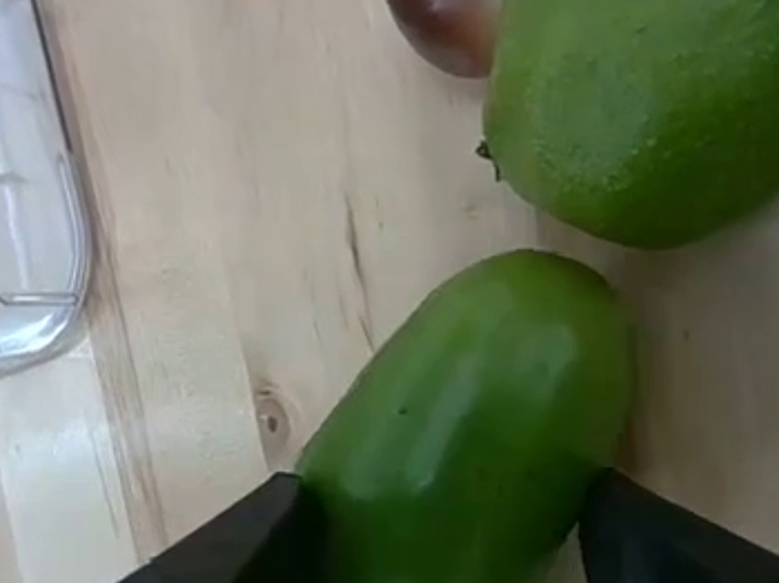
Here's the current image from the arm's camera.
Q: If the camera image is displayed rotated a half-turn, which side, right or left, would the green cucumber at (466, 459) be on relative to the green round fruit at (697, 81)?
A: right
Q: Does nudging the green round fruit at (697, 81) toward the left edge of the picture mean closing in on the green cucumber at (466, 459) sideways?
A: yes
